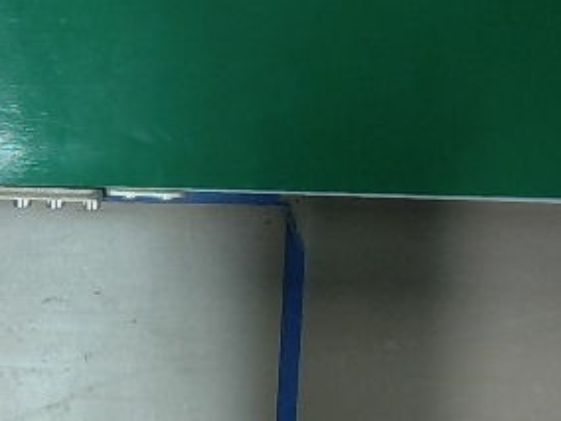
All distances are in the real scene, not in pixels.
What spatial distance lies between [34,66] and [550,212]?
0.254 metres

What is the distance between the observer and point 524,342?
1.525 feet

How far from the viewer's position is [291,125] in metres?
0.371

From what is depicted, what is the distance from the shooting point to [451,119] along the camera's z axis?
1.233 feet

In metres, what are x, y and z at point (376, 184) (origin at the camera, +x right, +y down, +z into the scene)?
(0.039, -0.010, 0.376)

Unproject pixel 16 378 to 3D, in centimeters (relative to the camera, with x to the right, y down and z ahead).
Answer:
(-13.2, 8.4, 44.9)

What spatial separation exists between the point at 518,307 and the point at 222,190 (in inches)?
6.96

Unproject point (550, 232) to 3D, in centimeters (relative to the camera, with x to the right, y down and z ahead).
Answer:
(13.1, 1.1, 45.8)

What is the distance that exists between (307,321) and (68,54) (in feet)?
0.587

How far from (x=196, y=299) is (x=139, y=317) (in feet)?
0.098

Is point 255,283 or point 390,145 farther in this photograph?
point 255,283

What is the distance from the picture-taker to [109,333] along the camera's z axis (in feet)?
1.473

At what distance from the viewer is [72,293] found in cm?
44.5

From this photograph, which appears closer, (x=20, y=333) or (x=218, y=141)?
(x=218, y=141)

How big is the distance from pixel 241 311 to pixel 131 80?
0.140 meters

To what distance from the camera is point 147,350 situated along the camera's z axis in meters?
0.452

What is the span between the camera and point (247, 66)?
14.48 inches

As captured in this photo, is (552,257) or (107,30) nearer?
(107,30)

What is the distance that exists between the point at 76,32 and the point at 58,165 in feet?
0.174

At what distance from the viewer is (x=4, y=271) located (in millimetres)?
441

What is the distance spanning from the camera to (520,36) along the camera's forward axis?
1.229 ft
